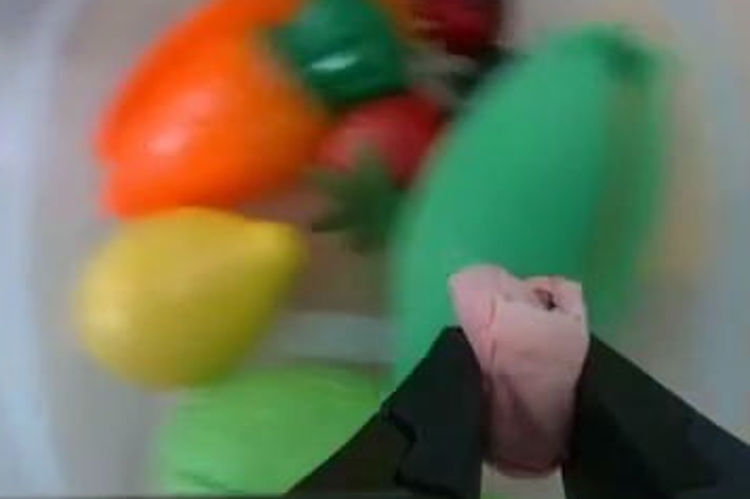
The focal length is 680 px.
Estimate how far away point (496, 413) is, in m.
0.089
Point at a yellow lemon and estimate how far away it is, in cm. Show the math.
Location: (178, 293)
Edge pixels: (79, 279), (276, 315)
Span in the image = √((276 - 79)² + (315 - 279)²) = 200 px
True span ≈ 5.6 cm
Distance from the camera = focal length × true span / span in the image = 680 × 5.6 / 200 = 19.0 cm
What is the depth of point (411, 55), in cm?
19.7
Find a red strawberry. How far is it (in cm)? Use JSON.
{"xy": [388, 131], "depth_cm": 19.2}
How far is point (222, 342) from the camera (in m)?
0.188
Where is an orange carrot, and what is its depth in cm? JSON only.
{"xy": [205, 112], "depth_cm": 18.2}
